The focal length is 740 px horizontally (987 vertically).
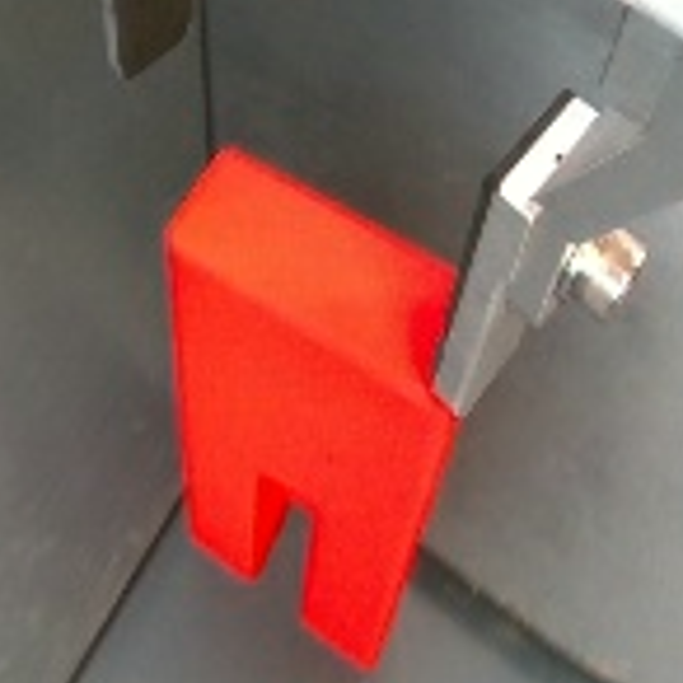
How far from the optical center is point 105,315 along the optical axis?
0.665ft

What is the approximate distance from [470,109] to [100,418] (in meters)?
0.124

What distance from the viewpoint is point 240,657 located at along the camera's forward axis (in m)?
0.208

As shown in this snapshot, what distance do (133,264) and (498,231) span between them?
0.433 ft

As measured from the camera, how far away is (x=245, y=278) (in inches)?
5.58

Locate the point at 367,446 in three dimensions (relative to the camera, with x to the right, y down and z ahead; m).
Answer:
(0.005, 0.016, 0.150)

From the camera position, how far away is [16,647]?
0.589 ft

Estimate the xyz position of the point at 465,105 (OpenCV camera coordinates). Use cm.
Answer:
(3.5, -5.1, 21.5)

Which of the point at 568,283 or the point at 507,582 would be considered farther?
the point at 507,582

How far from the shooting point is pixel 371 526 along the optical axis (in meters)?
0.166

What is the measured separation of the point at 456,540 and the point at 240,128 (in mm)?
115

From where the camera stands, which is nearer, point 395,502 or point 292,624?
point 395,502

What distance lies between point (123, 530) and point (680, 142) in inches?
6.40

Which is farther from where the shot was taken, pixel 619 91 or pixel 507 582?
pixel 507 582

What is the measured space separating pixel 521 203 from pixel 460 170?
0.114 metres

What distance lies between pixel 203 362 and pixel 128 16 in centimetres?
5.8

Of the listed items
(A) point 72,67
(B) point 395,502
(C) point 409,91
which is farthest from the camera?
(C) point 409,91

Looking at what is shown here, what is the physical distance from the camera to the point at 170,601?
0.695 feet

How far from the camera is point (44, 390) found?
0.617 feet

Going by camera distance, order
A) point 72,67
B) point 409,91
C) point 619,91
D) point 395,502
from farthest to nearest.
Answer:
1. point 409,91
2. point 72,67
3. point 395,502
4. point 619,91

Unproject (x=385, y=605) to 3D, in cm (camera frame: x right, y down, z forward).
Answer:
(1.1, 4.9, 18.6)

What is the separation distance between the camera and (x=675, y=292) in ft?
0.664

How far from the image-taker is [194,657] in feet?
0.676
